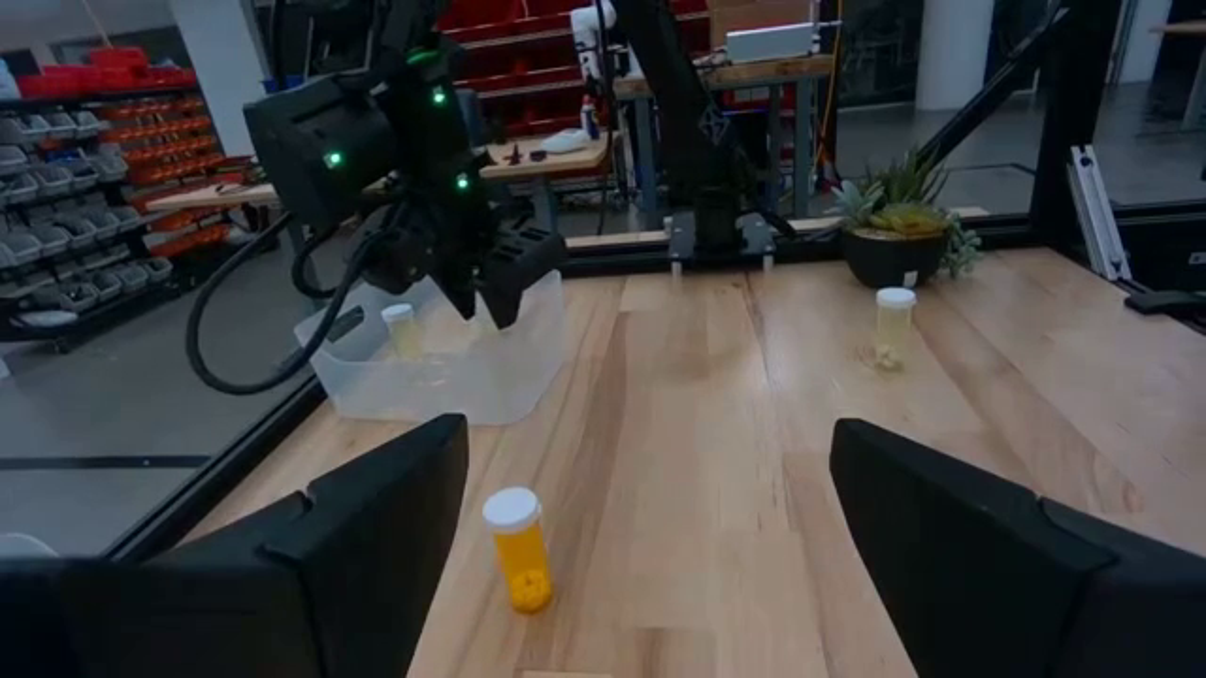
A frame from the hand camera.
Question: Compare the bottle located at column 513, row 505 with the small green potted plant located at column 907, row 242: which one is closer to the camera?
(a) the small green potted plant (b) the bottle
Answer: (b) the bottle

